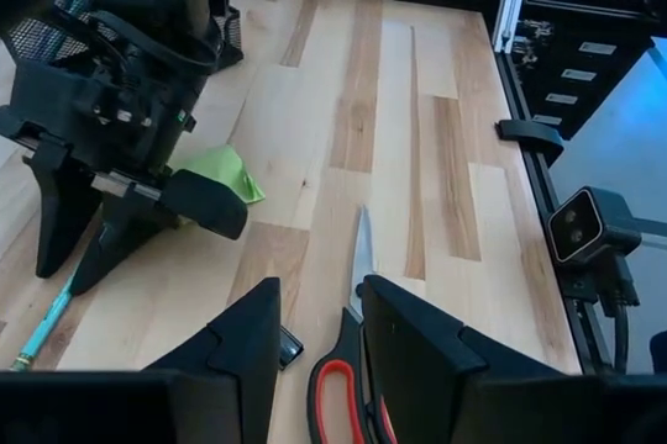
If this photo were flipped left-to-right, would the red-handled scissors at x=341, y=361 appear to the left or right of the teal pen at x=42, y=334?
(a) left
(b) right
Answer:
a
To swap the places of the teal pen at x=42, y=334 and the red-handled scissors at x=341, y=361, which way in the image must the red-handled scissors at x=341, y=361 move, left or right?
(a) right
(b) left
Answer:
b
